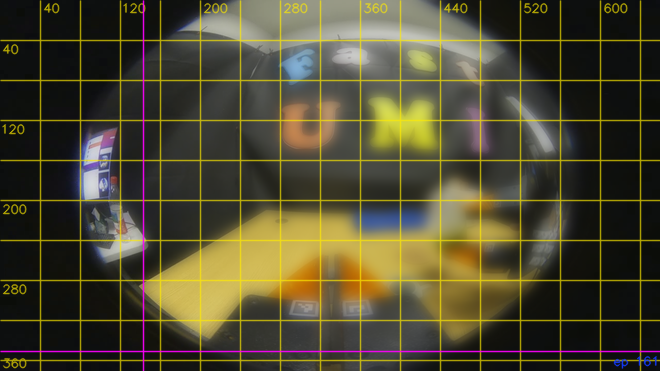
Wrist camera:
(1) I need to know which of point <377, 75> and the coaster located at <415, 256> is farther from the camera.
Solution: Point <377, 75>.
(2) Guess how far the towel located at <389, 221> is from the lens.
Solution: 578 mm.
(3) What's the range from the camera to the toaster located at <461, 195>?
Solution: 466 mm.
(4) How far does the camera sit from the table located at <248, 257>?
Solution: 342 mm.
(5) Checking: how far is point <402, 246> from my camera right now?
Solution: 421 mm.
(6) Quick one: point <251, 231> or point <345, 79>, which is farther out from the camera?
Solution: Point <345, 79>.
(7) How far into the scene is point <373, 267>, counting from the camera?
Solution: 329 mm.
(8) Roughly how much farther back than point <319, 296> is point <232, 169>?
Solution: 708 mm.
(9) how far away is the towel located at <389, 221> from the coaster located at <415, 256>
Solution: 233 mm.
